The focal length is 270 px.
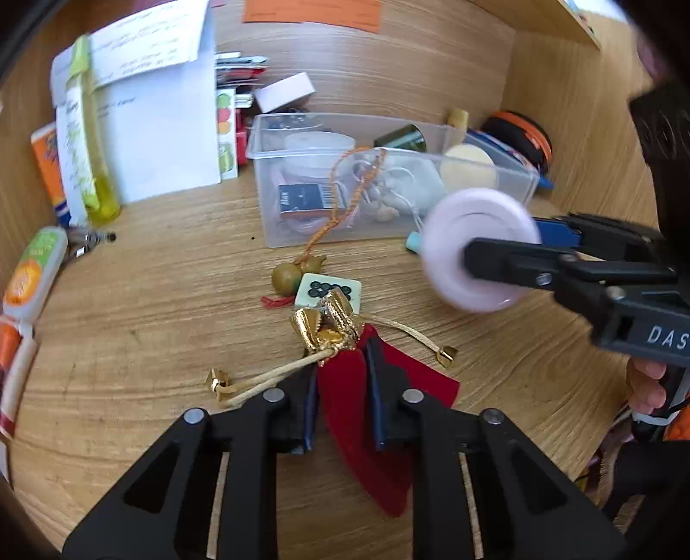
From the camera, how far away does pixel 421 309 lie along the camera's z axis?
0.160 meters

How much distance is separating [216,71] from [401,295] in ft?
0.925

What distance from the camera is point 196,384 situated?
4.22 inches

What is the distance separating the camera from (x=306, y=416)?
0.073 metres

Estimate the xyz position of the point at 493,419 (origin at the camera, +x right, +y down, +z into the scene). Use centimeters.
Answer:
(4.5, 4.3, 6.3)

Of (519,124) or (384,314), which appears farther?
(519,124)

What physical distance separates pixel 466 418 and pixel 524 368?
0.095 m

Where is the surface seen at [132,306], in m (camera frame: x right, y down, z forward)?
(-0.140, 0.018, 0.132)

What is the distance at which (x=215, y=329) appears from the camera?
0.434 feet

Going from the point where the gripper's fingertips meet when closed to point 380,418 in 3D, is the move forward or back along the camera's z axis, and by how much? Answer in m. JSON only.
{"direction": "back", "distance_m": 0.060}

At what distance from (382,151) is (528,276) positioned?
0.114m

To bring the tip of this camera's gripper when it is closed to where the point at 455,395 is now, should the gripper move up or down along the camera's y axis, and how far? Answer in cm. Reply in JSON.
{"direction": "down", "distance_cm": 2.2}

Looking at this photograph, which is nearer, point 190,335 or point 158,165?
point 190,335

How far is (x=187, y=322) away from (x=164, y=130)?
21.7cm

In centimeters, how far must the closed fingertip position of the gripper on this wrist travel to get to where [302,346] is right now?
2.2

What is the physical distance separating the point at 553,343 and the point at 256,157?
0.235 meters

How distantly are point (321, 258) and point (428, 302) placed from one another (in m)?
0.075

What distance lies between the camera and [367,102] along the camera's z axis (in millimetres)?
367

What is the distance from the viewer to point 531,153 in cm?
34.0

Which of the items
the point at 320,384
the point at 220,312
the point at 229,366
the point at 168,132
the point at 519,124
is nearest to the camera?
the point at 320,384

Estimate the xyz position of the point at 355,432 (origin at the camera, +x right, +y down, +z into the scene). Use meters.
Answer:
(0.004, 0.056, 0.084)

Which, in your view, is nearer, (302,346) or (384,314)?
(302,346)

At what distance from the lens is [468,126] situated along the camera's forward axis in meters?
0.446

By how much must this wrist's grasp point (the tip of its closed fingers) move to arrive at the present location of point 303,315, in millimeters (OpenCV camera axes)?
(-18, -19, -17)

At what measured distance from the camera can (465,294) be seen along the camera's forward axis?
11.8 centimetres

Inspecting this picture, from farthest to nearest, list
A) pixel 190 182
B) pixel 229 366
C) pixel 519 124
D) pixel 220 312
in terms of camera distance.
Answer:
pixel 519 124
pixel 190 182
pixel 220 312
pixel 229 366

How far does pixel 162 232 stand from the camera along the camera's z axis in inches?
7.50
